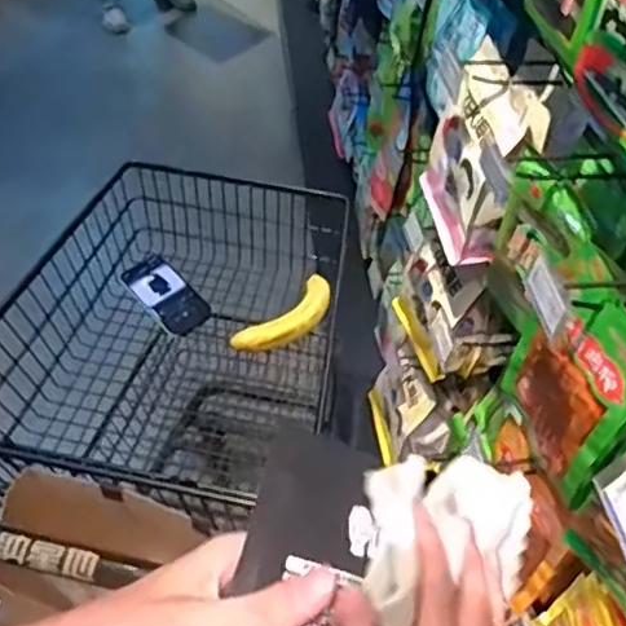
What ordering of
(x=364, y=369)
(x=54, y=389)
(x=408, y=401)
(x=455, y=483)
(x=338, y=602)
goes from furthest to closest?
(x=364, y=369) → (x=408, y=401) → (x=54, y=389) → (x=455, y=483) → (x=338, y=602)

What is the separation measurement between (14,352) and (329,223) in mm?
491

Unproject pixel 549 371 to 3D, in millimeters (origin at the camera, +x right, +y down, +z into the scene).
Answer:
(245, 61, 754)

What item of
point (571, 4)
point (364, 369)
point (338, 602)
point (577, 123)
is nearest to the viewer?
point (338, 602)

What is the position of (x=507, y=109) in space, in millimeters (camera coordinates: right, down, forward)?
(242, -253, 882)

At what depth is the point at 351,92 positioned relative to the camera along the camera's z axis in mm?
2014

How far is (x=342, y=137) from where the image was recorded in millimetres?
2069

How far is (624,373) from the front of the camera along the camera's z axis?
2.144 feet

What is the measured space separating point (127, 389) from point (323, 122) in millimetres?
1459

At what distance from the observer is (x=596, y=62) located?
0.62 m

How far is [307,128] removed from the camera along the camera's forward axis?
2.33 meters

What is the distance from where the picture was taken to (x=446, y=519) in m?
0.40

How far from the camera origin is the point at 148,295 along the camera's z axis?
3.814ft

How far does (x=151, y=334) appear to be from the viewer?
3.723 ft

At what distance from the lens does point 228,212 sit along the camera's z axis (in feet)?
3.81

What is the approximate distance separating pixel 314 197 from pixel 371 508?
2.551ft

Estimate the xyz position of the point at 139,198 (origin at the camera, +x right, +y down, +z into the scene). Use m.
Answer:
(-0.276, -0.182, 1.152)

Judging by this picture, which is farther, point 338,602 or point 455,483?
point 455,483

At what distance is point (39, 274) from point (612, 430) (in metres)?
0.71

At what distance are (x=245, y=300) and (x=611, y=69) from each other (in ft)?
2.30

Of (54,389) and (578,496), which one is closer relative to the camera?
(578,496)

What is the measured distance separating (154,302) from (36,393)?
0.22 m
